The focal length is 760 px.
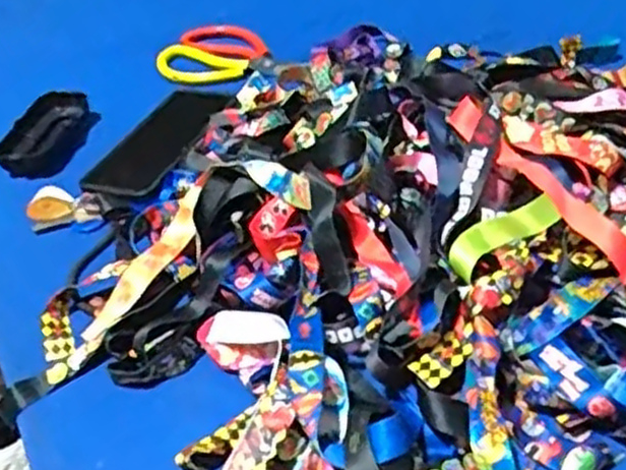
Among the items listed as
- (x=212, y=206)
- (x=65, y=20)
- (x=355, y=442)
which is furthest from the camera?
(x=65, y=20)

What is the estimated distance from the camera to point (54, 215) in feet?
2.133

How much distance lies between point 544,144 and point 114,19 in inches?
44.26

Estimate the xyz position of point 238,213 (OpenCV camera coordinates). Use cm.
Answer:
(-5.7, -1.7, 57.7)

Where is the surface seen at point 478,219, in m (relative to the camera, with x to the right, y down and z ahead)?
(0.110, -0.011, 0.503)

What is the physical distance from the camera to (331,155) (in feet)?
1.711

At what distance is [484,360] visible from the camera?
17.05 inches

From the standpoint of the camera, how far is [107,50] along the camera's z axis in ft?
4.582

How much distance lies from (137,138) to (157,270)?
23.4 centimetres

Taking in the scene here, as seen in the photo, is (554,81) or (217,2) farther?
(217,2)

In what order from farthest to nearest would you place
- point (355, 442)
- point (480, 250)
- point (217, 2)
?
point (217, 2) → point (480, 250) → point (355, 442)

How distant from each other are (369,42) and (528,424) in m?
0.482

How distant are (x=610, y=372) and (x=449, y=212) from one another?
14.5 cm

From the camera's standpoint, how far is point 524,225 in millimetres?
493

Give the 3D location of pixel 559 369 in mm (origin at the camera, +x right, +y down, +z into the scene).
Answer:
(144, 78, 438)

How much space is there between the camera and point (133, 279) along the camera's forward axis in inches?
21.29

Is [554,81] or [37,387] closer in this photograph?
[37,387]

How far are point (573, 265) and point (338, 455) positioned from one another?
20.4cm

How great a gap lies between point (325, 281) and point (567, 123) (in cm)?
22.4

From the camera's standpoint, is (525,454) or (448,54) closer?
(525,454)

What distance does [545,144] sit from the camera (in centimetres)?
54.2

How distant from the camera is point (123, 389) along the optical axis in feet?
1.637

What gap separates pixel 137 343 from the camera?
0.512 metres
